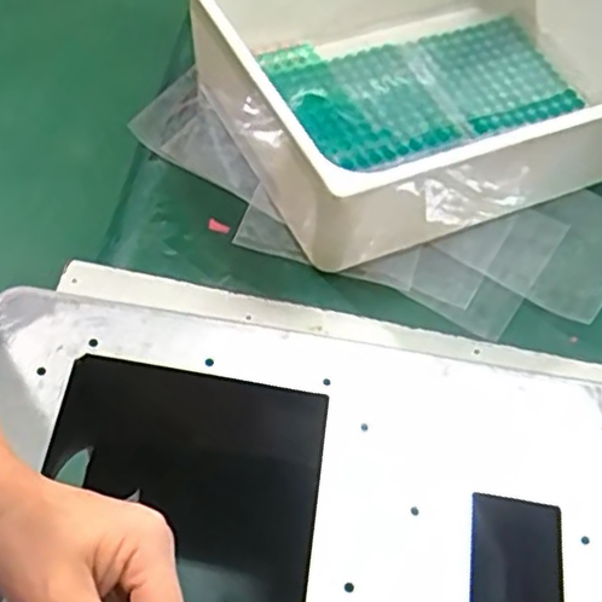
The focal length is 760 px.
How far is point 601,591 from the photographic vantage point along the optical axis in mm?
341

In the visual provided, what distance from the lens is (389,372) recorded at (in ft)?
1.305

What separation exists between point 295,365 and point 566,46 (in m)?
0.490

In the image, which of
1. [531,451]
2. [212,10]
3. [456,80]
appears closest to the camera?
[531,451]

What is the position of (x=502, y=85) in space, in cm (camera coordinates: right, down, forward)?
(17.4, -18.6, 71.7)

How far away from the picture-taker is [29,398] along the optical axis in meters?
0.358

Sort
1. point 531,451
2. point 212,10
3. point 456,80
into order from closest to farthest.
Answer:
point 531,451
point 212,10
point 456,80

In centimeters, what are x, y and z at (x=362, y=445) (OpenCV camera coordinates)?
(2.9, 7.0, 36.8)

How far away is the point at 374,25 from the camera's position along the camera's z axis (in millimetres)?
748

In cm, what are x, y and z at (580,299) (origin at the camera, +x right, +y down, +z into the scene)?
(20.4, 0.1, 58.3)

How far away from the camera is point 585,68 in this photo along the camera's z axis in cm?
73.7

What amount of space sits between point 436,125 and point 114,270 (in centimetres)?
29.4

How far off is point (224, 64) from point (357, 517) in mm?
393

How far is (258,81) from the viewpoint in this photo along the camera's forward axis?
52.9 centimetres

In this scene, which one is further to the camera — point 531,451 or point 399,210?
point 399,210

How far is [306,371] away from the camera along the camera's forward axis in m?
0.391

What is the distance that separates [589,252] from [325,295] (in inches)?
8.39

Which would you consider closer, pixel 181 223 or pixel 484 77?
pixel 181 223

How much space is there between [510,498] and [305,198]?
27.1 cm

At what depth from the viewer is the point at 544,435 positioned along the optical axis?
379 mm

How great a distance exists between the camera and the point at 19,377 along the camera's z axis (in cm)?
36.5

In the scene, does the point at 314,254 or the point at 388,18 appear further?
the point at 388,18

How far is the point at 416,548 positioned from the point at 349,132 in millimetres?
405
